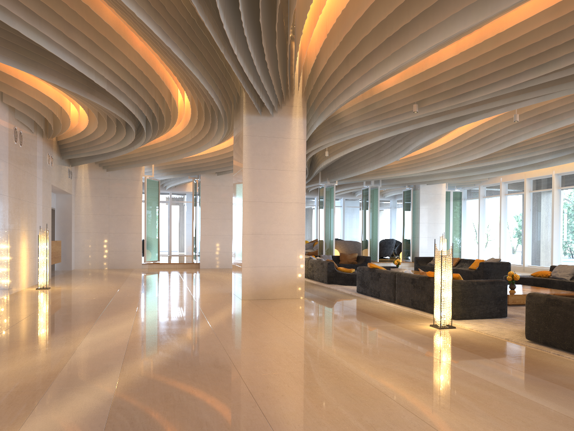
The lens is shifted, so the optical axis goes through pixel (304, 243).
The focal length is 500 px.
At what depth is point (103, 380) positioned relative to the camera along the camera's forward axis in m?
4.11

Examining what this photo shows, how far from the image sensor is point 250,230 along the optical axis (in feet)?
31.1

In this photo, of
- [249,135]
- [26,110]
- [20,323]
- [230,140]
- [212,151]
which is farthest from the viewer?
[212,151]

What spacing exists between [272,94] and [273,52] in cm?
90

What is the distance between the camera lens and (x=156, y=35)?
6.00 metres

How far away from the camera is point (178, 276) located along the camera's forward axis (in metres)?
14.7

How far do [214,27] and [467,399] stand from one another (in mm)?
4789

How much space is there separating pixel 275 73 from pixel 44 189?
7.81 m

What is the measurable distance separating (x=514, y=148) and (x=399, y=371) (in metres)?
11.5

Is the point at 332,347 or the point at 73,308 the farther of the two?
the point at 73,308

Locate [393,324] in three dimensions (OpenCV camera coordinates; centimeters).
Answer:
(126, 112, 697)

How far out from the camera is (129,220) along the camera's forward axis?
18.2 meters

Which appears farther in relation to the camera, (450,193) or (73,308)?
(450,193)

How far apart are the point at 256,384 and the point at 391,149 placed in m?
11.1

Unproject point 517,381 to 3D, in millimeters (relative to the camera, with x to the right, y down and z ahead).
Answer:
(1798, 1159, 4188)

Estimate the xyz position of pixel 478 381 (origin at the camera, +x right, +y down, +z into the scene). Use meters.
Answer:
(1.46, 1.16, 4.18)

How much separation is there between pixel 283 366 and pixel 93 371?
1.68m

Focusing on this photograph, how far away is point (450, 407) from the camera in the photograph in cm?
354

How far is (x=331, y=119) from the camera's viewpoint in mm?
11399

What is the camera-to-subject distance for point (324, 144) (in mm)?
12262

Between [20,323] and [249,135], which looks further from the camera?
[249,135]

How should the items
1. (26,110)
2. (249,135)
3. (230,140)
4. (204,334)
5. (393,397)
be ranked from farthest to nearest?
(230,140) → (26,110) → (249,135) → (204,334) → (393,397)

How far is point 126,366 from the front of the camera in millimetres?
4566
